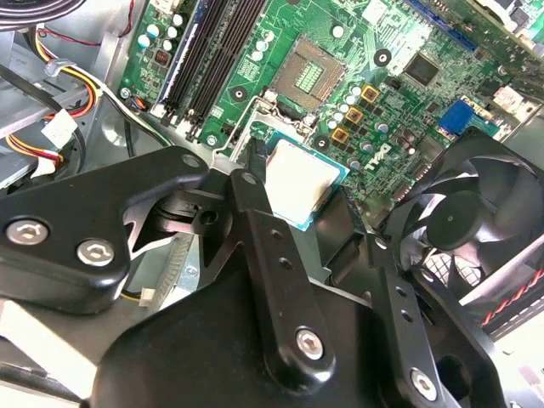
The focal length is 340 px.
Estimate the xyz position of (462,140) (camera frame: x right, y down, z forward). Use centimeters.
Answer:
(11.9, -3.8, 20.8)

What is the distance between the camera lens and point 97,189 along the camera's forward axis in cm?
7.9

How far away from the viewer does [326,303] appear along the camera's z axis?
0.278ft

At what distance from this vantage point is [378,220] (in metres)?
0.268

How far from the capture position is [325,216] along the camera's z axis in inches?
5.99

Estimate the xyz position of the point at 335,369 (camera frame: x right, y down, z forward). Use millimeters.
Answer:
(13, 34, 68)

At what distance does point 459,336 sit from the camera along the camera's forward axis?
9.6 centimetres

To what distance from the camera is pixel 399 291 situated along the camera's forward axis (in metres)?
0.095

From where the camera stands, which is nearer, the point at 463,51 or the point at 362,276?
the point at 362,276

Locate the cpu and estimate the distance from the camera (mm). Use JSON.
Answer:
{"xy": [303, 183], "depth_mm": 150}

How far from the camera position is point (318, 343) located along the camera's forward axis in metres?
0.063

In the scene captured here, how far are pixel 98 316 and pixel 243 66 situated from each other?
0.215m

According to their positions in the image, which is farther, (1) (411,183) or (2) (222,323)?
(1) (411,183)

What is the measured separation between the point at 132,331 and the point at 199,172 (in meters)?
0.055

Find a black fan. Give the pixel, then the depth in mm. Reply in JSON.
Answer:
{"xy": [476, 221], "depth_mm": 175}

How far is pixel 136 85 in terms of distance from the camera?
0.817 feet

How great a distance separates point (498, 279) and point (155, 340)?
0.155m

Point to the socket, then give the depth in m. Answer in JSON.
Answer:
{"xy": [313, 75], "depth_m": 0.241}

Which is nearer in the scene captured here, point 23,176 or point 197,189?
point 197,189
